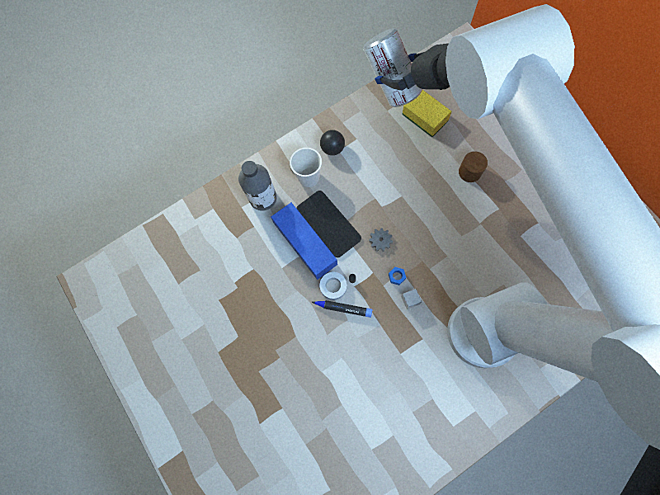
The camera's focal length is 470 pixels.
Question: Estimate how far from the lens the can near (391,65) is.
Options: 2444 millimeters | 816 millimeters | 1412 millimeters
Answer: 816 millimeters

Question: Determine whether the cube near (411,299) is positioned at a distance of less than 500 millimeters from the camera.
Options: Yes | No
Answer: No

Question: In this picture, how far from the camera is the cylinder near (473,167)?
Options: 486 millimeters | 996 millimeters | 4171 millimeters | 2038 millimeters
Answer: 996 millimeters

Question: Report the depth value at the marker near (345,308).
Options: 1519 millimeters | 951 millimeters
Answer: 951 millimeters

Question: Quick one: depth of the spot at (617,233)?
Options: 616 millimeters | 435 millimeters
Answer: 435 millimeters

